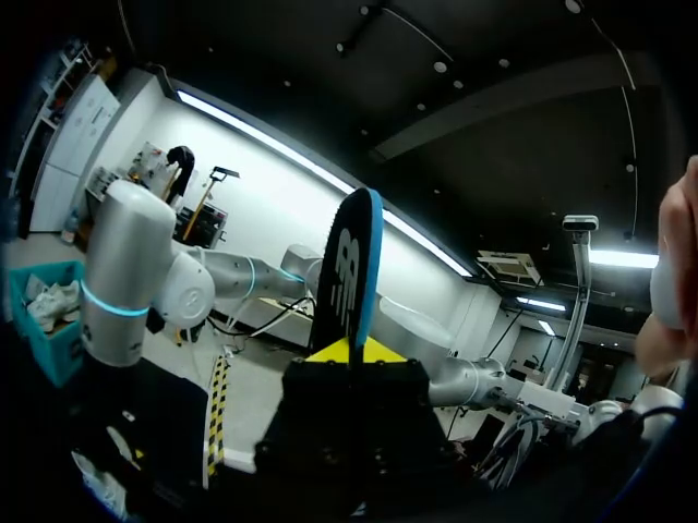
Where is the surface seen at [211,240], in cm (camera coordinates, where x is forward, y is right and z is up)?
(234.1, -168.4, 19.9)

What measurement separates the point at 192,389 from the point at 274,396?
1666 millimetres

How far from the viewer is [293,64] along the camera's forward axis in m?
2.030

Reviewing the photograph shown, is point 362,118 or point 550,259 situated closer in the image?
point 362,118

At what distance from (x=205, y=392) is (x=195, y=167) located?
3.105 metres

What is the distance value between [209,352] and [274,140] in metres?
2.664

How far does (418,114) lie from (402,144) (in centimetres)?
46.7

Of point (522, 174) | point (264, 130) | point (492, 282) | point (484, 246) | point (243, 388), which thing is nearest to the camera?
point (243, 388)

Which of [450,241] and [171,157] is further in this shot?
[450,241]

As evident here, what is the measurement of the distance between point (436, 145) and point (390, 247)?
1833 mm

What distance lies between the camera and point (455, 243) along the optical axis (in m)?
3.886

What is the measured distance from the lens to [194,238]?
2.242m

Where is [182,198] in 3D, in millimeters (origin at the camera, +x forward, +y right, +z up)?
(2285, -2195, 749)

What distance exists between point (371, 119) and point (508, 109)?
180.4cm

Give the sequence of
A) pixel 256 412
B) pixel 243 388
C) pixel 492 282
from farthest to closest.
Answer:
pixel 492 282 → pixel 243 388 → pixel 256 412

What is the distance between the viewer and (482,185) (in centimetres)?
274.5

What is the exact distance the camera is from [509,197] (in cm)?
260.2

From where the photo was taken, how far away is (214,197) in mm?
2637

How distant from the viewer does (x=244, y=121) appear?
7.823 ft

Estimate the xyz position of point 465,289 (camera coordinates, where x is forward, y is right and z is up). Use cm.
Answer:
(469.8, 250.2, -72.3)

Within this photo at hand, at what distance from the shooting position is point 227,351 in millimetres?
2193

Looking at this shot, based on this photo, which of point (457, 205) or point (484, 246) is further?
point (484, 246)

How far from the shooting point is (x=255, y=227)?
2.900 meters
